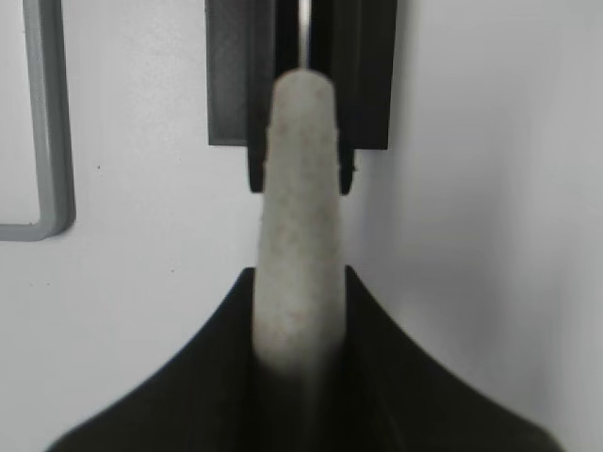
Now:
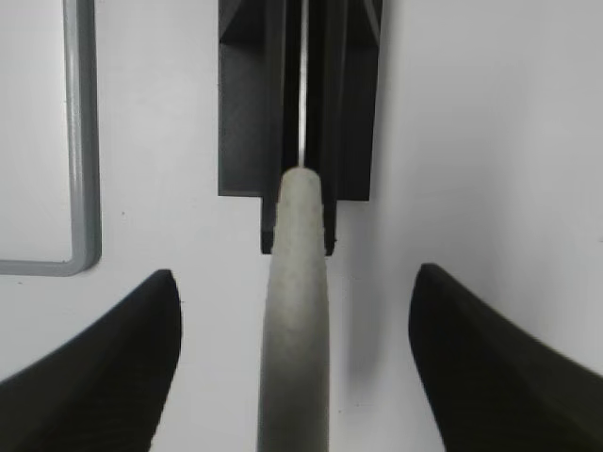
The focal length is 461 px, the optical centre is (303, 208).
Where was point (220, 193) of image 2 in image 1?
[210, 142]
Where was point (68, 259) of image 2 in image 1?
[35, 221]
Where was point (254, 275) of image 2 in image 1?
[253, 239]
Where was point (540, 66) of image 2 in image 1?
out of view
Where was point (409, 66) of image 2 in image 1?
out of view
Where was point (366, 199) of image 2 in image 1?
[384, 147]
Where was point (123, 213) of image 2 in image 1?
[99, 167]
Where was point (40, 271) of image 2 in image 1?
[4, 235]
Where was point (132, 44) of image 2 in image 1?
out of view
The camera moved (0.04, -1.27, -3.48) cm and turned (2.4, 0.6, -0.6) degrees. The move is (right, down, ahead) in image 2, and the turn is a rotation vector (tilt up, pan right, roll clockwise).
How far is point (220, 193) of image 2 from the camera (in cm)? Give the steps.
Same point in image 1: (210, 142)
Lens distortion: small
Without the rotation = (210, 142) rotated by (-2.4, -0.6, 0.6) degrees = (206, 160)
Parallax in y = 160 - 193 = -33 px
Pixels from centre = 160 - 208 = -48 px
Depth = (focal length * move down - pixels from centre * move ahead) / parallax = (461 * (-1.27) - (-48) * (-3.48)) / (-33) = (-585.47 - 167.04) / (-33) = -752.51 / (-33) = 22.8 cm
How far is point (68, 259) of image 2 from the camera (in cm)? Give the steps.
Same point in image 1: (35, 221)
Lens distortion: small
Without the rotation = (35, 221) rotated by (-2.4, -0.6, 0.6) degrees = (28, 238)
Parallax in x = 28 - 68 = -40 px
Pixels from centre = 28 - 303 = -275 px
Depth = (focal length * move right - pixels from centre * move ahead) / parallax = (461 * 0.04 - (-275) * (-3.48)) / (-40) = (18.44 - 957) / (-40) = -938.56 / (-40) = 23.5 cm
